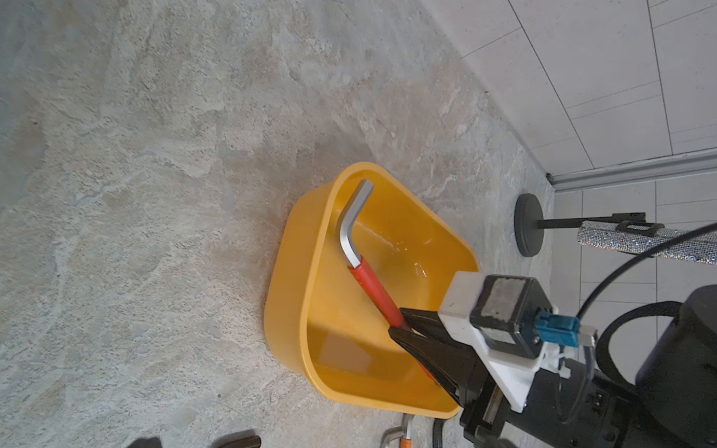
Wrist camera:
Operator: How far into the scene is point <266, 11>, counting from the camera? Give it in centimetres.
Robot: 28.3 cm
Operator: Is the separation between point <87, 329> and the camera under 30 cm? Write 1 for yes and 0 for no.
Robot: 1
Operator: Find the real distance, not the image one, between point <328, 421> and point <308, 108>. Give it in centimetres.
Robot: 25.7 cm
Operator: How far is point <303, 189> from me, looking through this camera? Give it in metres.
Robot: 0.296 m
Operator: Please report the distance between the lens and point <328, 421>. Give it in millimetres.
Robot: 294 mm
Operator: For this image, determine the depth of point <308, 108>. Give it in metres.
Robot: 0.307 m
